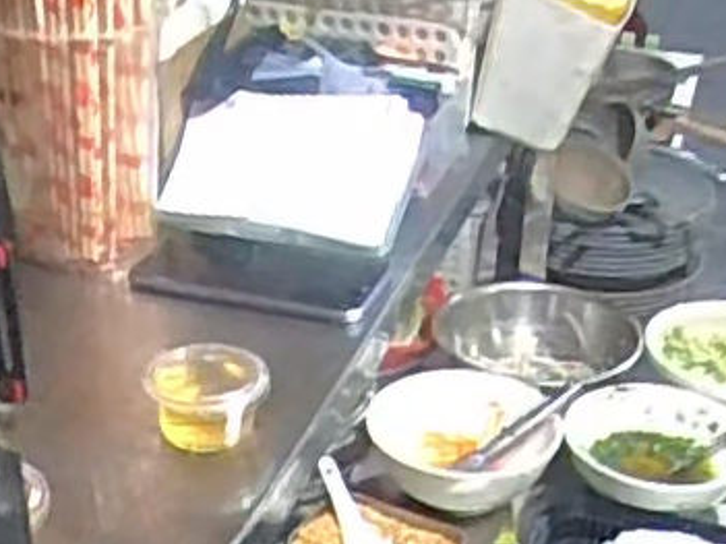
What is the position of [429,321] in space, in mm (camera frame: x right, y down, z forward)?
(74, 56, 1448)

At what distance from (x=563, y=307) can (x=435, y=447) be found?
1.106ft

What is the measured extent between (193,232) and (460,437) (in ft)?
1.544

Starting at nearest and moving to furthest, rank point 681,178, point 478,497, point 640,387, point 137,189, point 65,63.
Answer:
1. point 65,63
2. point 137,189
3. point 478,497
4. point 640,387
5. point 681,178

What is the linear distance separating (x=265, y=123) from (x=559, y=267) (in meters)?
0.658

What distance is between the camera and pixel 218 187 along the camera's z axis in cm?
103.8

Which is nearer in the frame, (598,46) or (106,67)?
(106,67)

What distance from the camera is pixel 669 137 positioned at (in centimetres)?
226.1

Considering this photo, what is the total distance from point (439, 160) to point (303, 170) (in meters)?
0.132

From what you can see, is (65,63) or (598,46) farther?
(598,46)

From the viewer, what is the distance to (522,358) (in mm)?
1484

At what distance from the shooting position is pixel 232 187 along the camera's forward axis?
104.1cm

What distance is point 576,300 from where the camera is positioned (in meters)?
1.513

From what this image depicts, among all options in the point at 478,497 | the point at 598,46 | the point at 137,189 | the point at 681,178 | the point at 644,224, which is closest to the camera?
the point at 137,189

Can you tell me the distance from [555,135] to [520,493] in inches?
13.15

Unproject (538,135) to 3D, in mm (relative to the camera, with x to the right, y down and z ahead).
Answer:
(145, -112, 1070)

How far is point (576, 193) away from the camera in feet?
5.591

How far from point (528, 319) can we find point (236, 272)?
25.53 inches

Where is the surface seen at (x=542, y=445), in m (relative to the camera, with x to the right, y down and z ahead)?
(0.168, 0.163, 1.204)

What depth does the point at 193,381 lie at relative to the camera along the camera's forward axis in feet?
2.145

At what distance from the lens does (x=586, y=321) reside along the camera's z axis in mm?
1499

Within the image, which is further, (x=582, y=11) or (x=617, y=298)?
(x=617, y=298)

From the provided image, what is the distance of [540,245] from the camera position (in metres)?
1.670
